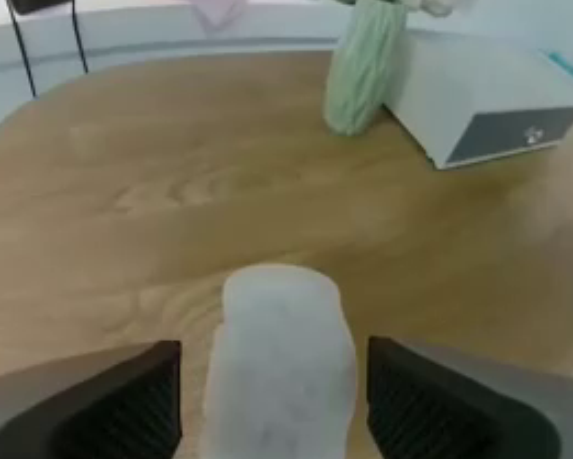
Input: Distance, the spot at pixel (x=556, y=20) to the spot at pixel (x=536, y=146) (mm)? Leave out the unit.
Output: 1319
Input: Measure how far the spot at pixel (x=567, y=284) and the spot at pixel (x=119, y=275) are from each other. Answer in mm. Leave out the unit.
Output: 351
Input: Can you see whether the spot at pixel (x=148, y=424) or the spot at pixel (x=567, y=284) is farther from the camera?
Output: spot at pixel (x=567, y=284)
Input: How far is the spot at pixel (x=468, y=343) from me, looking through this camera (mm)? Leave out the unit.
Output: 206
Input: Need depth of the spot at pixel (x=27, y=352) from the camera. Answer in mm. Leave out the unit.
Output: 161
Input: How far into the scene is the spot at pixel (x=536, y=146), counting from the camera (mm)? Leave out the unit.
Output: 335
